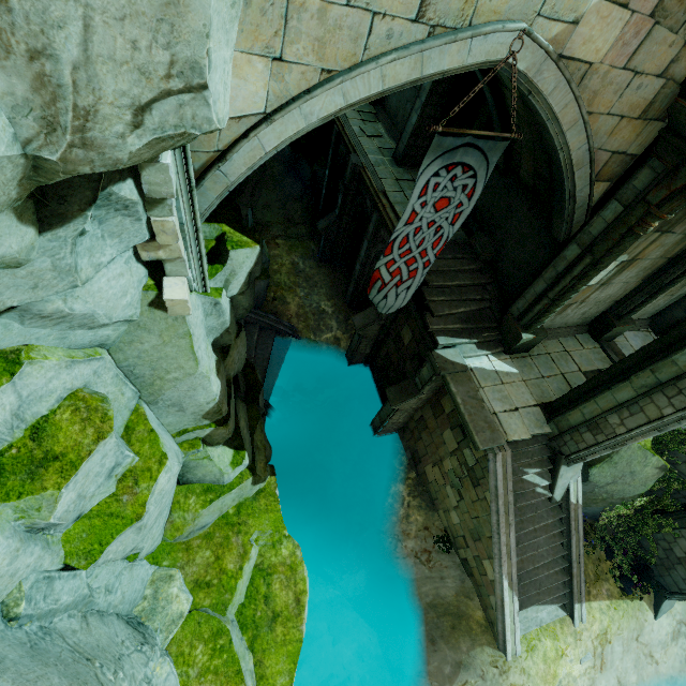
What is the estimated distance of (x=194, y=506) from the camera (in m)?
8.09

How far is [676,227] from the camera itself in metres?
8.65

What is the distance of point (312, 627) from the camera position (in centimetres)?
1054

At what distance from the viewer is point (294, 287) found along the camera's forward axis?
54.4 feet

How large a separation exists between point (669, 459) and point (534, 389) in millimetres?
5619

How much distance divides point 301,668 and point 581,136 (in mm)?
14968

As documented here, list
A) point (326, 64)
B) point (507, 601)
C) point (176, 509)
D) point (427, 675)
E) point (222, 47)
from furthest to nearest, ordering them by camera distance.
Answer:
point (427, 675) > point (507, 601) > point (176, 509) > point (326, 64) > point (222, 47)

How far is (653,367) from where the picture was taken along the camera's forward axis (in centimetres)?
727

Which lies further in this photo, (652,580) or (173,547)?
(652,580)

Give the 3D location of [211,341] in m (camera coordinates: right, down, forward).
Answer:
(-2.99, -0.04, 7.80)

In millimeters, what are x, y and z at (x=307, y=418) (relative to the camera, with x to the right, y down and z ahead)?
(-1495, 3146, 14281)

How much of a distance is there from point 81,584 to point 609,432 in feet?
36.2

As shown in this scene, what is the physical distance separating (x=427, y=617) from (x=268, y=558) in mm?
5807

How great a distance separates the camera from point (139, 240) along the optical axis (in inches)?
191

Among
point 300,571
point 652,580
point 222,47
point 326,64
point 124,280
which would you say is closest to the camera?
point 222,47

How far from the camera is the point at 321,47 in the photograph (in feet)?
14.6

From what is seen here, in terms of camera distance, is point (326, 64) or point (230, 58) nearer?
point (230, 58)

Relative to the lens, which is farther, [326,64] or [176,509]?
[176,509]

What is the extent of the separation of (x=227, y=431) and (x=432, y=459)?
23.7ft

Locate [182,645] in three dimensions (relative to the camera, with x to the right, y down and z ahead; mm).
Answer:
(-3232, 6107, 6918)

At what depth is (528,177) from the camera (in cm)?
991

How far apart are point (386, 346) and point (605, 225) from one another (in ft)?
25.9

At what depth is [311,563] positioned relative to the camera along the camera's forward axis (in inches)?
452
